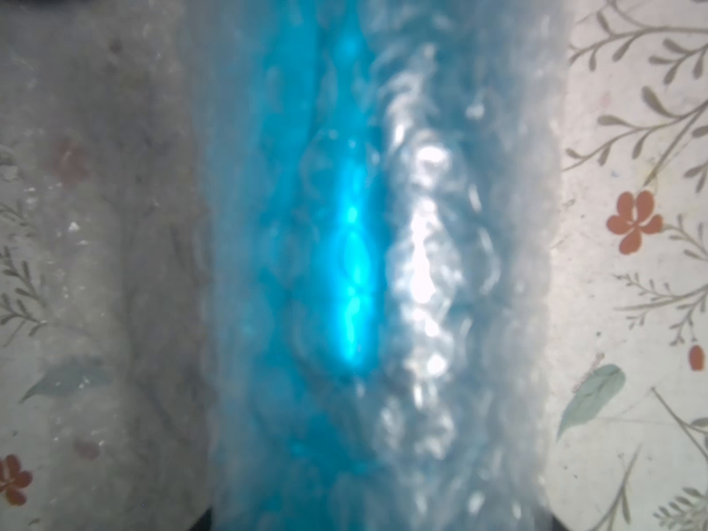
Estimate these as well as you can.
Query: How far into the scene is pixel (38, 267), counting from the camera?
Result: The estimated depth of pixel (38, 267) from the camera is 10.7 cm.
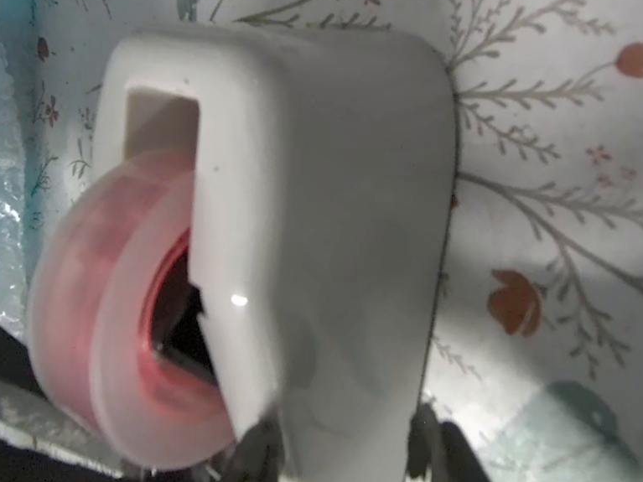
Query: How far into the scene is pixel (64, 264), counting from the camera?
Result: The estimated depth of pixel (64, 264) from the camera is 9.2 cm.
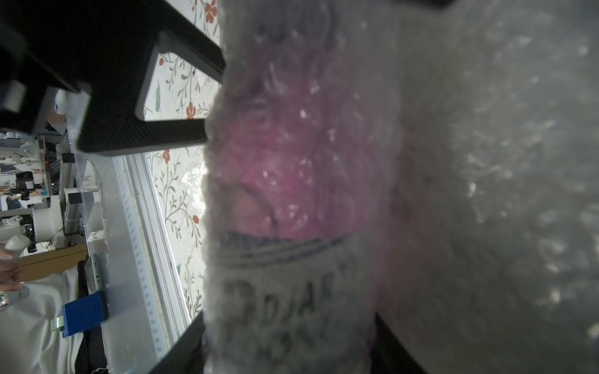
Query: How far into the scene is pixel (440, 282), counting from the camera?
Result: The estimated depth of pixel (440, 282) from the camera is 7.9 cm.
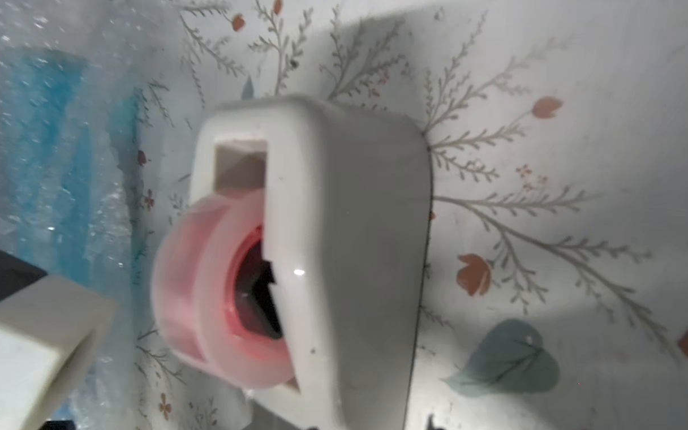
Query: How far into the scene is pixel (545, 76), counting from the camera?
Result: The estimated depth of pixel (545, 76) from the camera is 9.7 cm.
